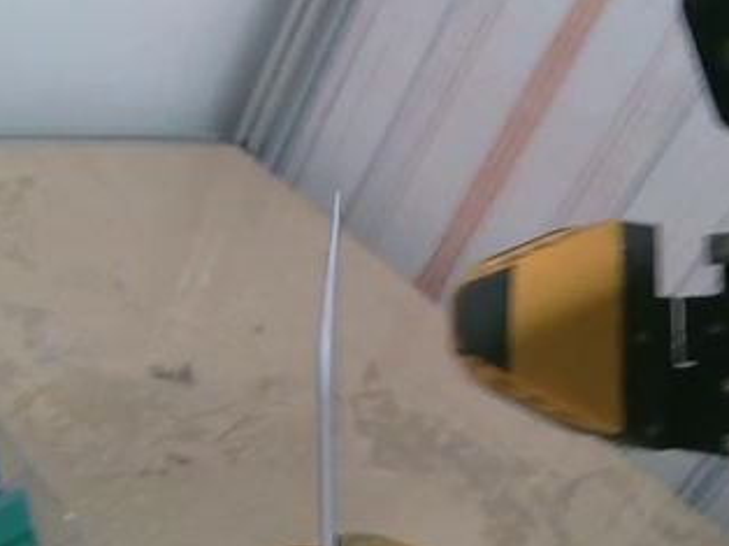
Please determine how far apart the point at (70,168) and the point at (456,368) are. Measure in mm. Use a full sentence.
The estimated distance from the point at (456,368) to the point at (70,168) is 346 mm.

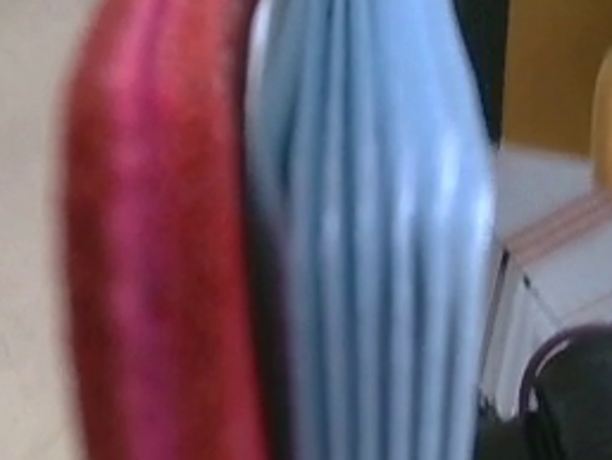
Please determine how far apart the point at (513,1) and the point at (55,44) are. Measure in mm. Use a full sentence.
The estimated distance from the point at (55,44) to the point at (513,1) is 342 mm.

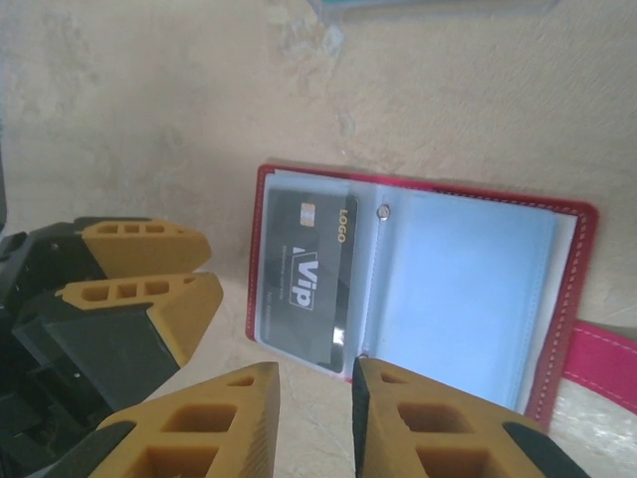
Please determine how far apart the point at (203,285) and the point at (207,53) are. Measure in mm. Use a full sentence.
The estimated distance from the point at (207,53) to the point at (203,285) is 159 mm.

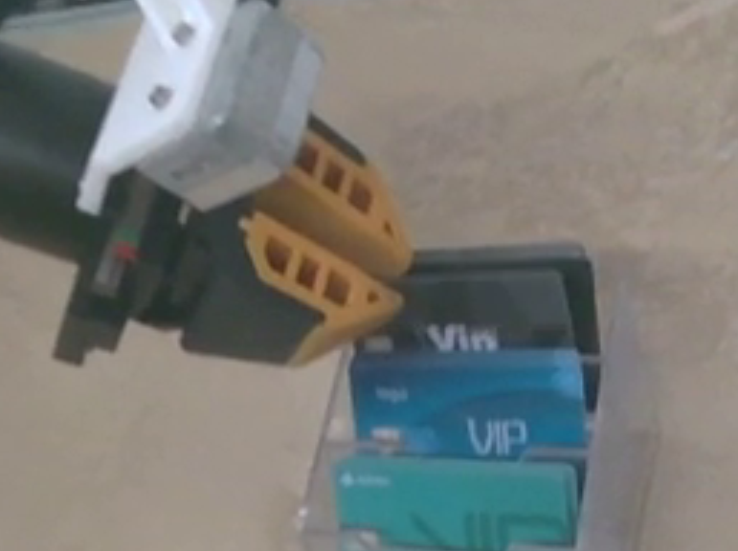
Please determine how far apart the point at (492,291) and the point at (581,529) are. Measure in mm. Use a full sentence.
The estimated distance from the point at (581,529) to the point at (492,291) is 87 mm.

